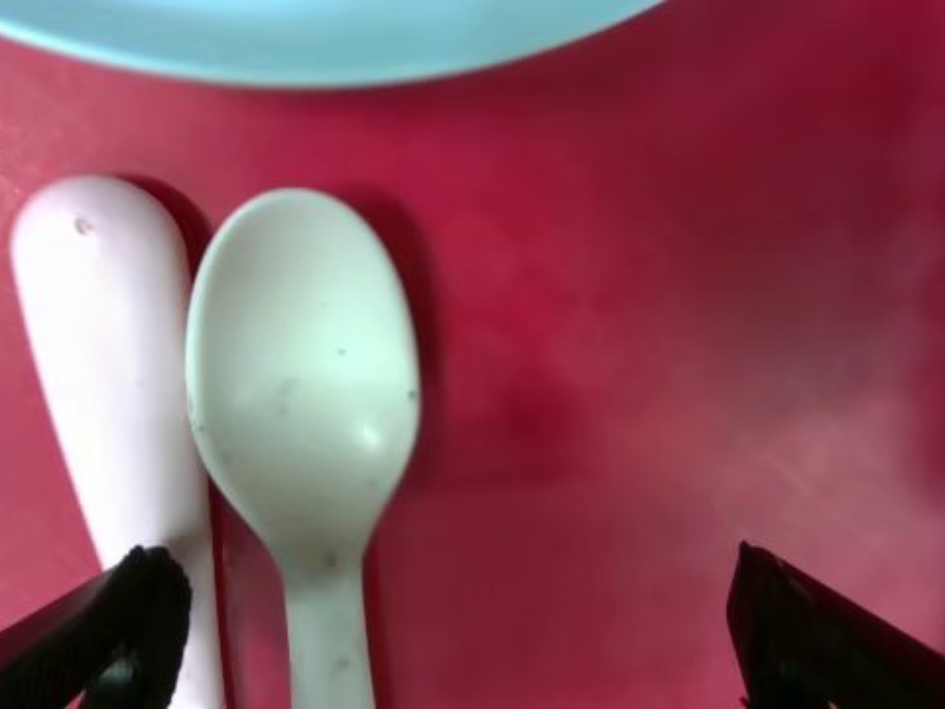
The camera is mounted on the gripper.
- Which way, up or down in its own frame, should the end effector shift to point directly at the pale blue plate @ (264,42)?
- Up.
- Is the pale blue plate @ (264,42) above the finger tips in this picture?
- Yes.
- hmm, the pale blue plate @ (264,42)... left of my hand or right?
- Left.
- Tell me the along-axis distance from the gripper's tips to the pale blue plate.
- Roughly 12mm.
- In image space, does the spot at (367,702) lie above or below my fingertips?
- Below.
